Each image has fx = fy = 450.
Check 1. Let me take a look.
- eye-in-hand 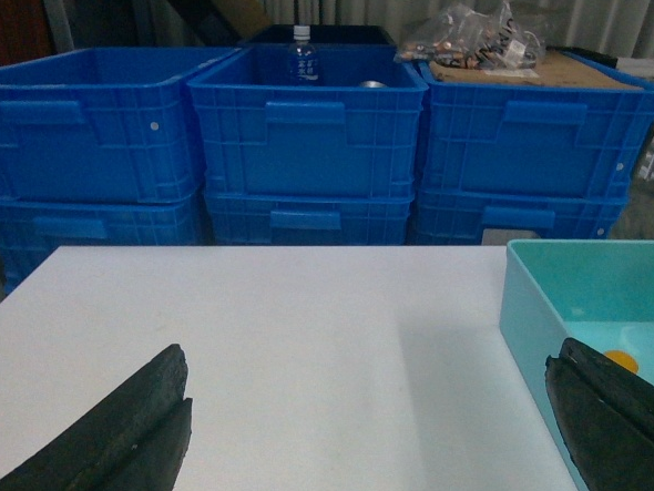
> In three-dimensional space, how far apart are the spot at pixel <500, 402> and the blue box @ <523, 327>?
My estimate is 0.072 m.
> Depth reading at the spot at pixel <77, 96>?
0.550 m or so.
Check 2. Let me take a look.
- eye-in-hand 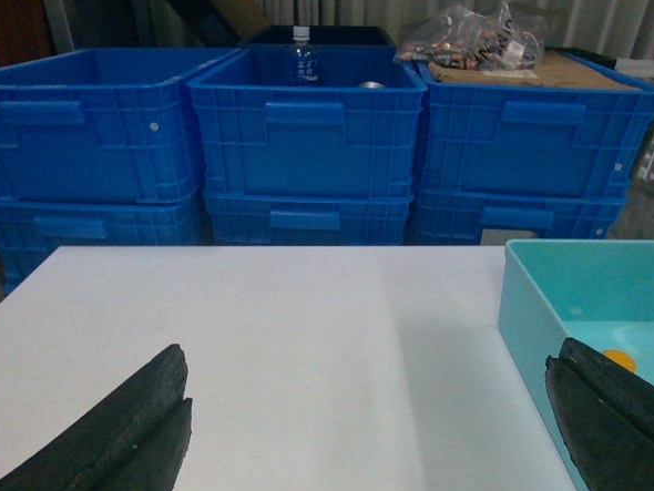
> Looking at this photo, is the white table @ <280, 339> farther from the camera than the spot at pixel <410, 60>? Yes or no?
no
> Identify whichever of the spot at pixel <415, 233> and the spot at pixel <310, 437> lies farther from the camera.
The farther one is the spot at pixel <415, 233>.
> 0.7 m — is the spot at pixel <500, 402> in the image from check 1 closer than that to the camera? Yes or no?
yes
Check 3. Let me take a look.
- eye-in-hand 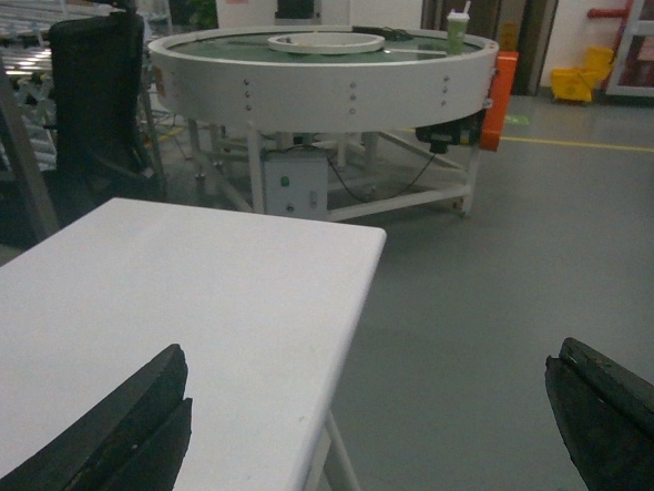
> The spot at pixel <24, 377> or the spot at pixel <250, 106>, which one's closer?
Pretty sure it's the spot at pixel <24, 377>.
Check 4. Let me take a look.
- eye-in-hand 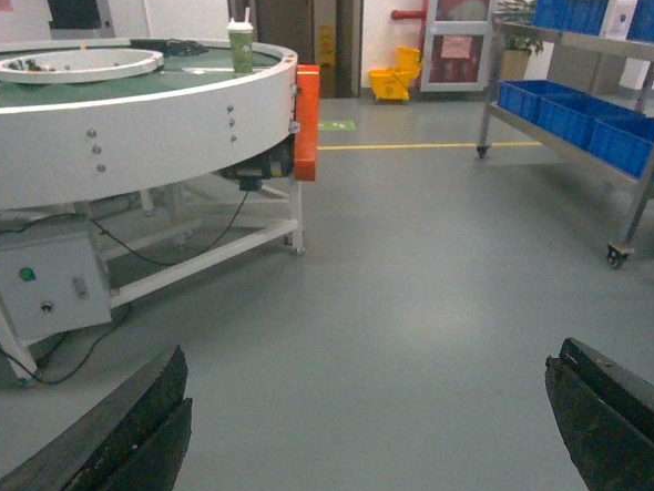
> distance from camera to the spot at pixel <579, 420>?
I'd estimate 0.103 m.
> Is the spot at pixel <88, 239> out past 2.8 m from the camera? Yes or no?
no
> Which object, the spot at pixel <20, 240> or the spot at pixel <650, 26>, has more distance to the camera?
Farther: the spot at pixel <650, 26>
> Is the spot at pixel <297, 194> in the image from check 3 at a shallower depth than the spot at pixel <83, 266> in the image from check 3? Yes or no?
no
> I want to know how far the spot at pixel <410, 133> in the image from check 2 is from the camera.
Somewhere near 0.609 m.
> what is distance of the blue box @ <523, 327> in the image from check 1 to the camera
I'd say 0.411 m.
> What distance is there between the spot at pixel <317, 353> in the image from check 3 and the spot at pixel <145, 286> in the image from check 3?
Around 0.259 m.
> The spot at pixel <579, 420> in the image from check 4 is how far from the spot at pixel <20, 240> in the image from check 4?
Straight line: 1.444 m.
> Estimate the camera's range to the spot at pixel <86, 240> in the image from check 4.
Estimated at 1.284 m.
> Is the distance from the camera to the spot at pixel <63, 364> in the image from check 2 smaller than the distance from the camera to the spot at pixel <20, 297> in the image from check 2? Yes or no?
yes
